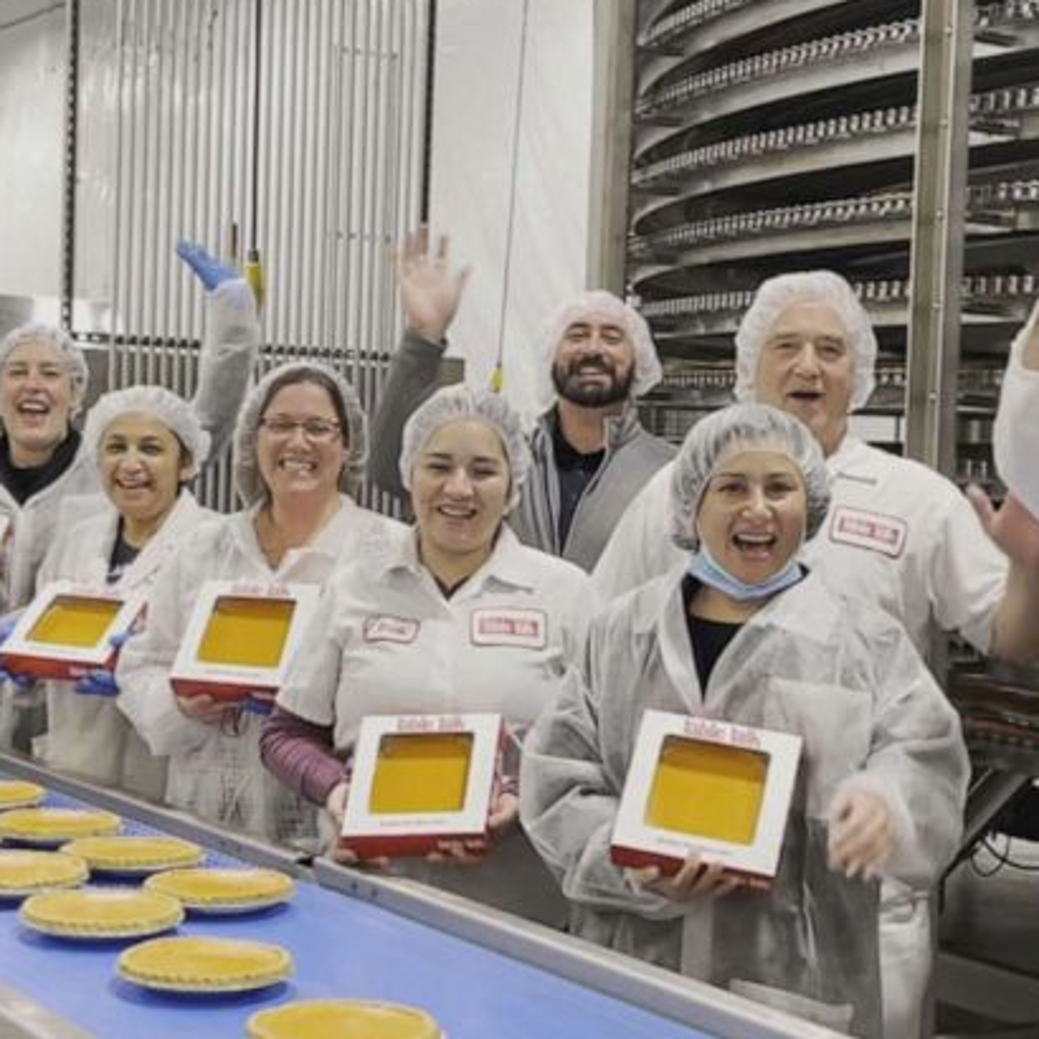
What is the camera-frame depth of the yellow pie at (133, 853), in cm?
204.3
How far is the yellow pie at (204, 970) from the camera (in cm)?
160.1
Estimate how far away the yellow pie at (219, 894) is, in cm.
188.6
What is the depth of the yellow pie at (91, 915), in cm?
175.2
